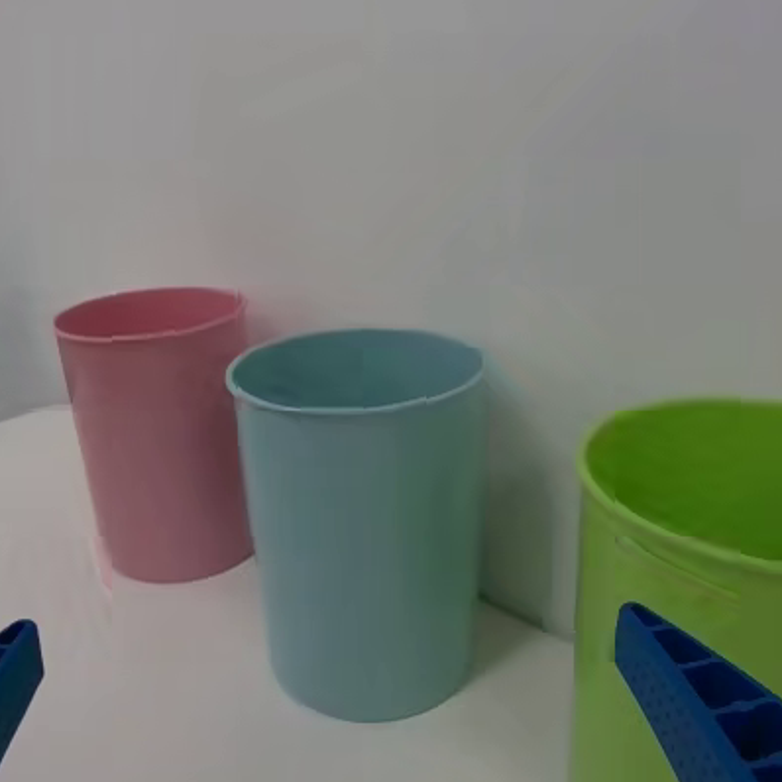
1. Does the light blue bin located at (362, 482) fit in 10 cm of space side to side?
No
2. How long do you think the light blue bin located at (362, 482) is? I need it in cm. Number only.
26.7
3. How far back from the lens is the pink bin located at (154, 413)? I need it in cm. Number only.
60.4
4. Depth estimate for the light blue bin located at (362, 482), please. I need it in cm. Number only.
43.6
